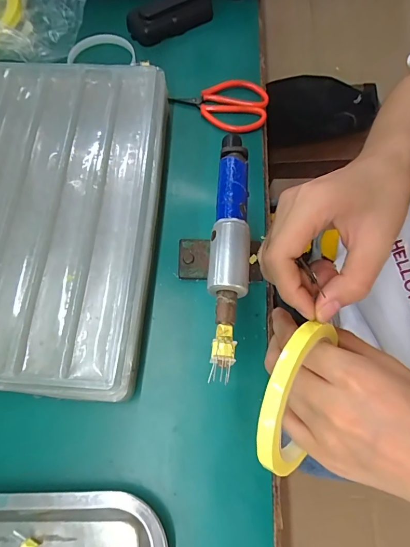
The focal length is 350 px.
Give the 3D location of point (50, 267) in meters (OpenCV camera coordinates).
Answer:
(-0.136, -0.005, 0.302)

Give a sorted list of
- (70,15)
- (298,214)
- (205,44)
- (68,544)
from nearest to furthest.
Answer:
(298,214), (68,544), (70,15), (205,44)

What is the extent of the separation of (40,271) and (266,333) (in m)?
0.21

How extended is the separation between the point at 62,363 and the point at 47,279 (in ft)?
0.25

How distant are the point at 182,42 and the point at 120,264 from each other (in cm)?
34.3

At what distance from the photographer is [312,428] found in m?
0.23

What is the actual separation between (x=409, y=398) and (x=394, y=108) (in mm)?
272

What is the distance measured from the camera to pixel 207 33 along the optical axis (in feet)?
1.57

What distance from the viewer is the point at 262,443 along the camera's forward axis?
20.4cm

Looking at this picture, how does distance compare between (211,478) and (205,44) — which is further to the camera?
(205,44)

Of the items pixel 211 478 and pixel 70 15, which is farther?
pixel 70 15

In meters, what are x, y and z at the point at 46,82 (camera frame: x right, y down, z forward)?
(-0.169, -0.203, 0.373)

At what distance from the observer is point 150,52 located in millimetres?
465

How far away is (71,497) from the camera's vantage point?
25.1 centimetres

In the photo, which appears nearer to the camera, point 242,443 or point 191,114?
point 242,443

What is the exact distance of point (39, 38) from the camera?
424mm

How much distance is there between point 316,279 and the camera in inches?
9.37

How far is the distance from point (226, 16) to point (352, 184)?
40.0 centimetres

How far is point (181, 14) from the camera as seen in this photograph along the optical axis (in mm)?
446

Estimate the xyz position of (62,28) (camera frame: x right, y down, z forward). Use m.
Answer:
(-0.170, -0.289, 0.417)

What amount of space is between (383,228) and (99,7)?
414 mm

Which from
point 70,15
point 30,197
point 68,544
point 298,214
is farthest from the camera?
point 70,15

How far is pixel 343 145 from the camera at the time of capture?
2.448ft
